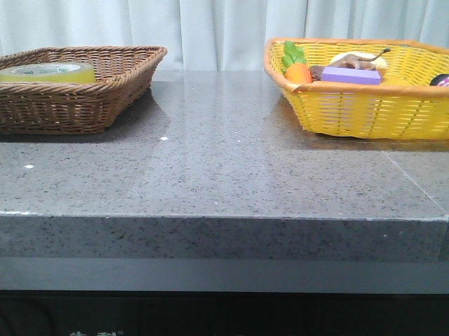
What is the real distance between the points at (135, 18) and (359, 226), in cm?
72.9
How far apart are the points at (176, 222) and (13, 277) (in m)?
0.17
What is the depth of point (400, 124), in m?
0.35
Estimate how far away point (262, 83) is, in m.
0.86
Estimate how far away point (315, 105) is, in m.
0.34
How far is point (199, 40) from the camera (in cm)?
80.4
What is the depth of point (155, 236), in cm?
25.8
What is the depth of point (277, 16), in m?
0.78
